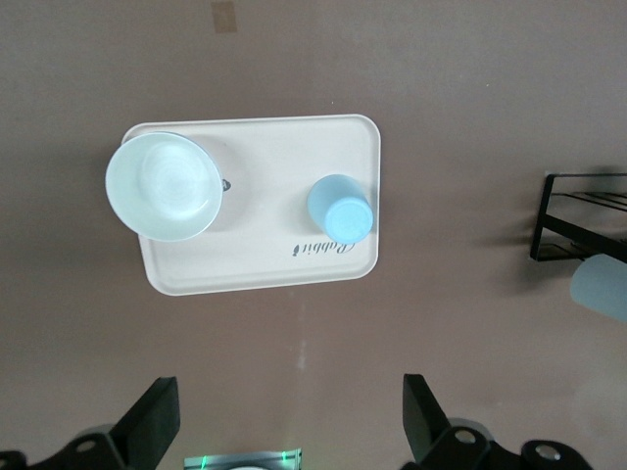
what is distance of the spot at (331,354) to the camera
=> 0.582 m
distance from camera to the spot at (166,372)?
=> 0.549 m
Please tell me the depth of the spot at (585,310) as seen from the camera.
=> 0.630 m
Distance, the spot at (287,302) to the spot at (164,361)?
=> 0.198 m
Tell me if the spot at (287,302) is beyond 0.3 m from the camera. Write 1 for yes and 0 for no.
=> 1
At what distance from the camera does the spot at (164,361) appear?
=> 0.542 m
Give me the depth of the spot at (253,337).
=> 0.550 m
